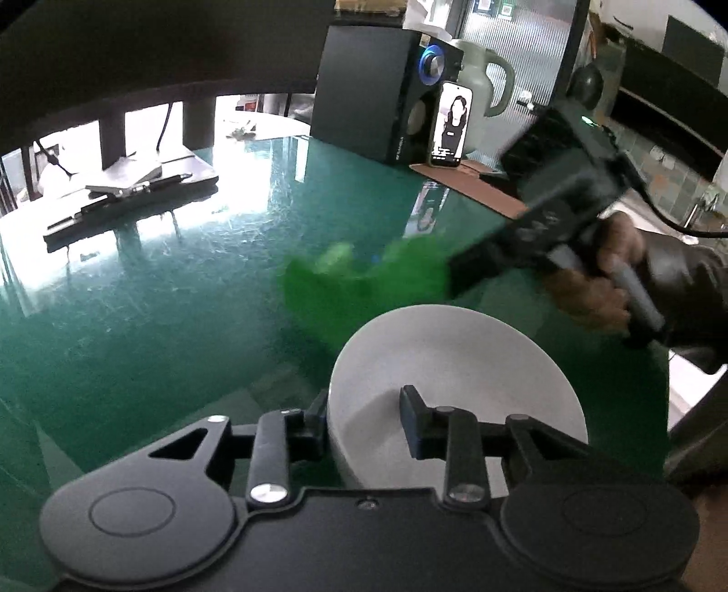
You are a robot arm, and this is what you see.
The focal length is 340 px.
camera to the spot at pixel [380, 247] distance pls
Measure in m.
That's 0.302 m.

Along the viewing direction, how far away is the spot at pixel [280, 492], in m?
Estimated at 0.058 m.

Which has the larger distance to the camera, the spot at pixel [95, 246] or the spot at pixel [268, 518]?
That's the spot at pixel [95, 246].

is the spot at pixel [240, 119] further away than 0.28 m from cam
Yes

